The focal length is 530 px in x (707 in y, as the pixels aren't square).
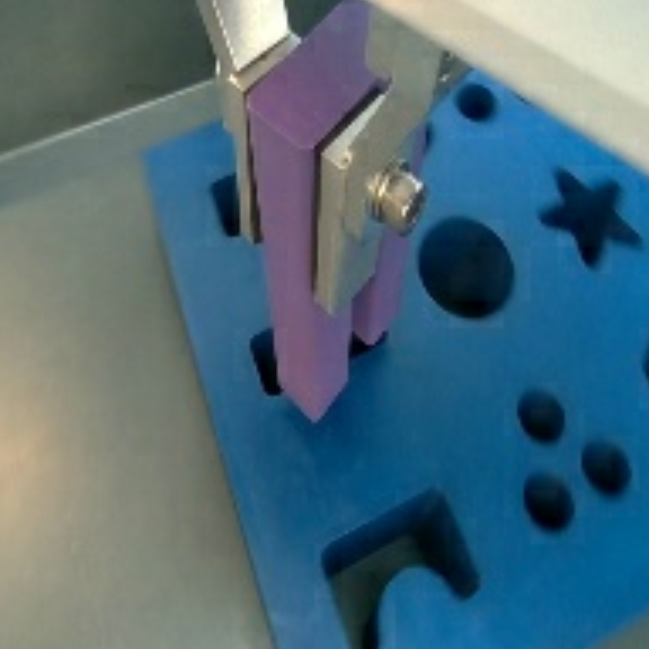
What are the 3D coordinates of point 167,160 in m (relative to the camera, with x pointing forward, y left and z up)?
(0.261, 0.079, 0.062)

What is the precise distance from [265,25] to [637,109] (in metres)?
0.09

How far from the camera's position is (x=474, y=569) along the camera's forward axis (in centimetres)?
19.3

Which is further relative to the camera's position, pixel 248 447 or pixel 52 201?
pixel 52 201

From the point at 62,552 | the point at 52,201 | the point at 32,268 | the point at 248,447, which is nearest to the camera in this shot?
the point at 248,447

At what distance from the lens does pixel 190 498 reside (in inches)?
9.61

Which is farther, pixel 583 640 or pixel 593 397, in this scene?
pixel 593 397

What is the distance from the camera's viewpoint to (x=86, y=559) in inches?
9.00

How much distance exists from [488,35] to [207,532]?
0.21m

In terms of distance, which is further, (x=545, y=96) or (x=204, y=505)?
(x=204, y=505)

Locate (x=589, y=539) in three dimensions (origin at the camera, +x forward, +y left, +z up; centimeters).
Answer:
(19.9, -9.7, -5.9)

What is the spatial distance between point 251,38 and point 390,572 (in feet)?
0.58

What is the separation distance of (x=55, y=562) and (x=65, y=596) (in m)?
0.01

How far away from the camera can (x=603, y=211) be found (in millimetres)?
275

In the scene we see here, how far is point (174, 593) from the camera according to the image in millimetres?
226

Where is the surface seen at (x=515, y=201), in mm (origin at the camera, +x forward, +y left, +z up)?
(263, -91, 44)

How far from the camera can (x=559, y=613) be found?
0.614 feet

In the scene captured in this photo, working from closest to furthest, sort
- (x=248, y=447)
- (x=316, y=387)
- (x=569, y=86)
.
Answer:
(x=569, y=86) < (x=316, y=387) < (x=248, y=447)

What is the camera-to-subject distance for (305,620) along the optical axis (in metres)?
0.18

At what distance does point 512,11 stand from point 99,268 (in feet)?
0.88

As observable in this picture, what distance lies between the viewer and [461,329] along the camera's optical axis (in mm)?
232

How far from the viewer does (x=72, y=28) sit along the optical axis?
1.004 feet

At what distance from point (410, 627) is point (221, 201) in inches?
6.81
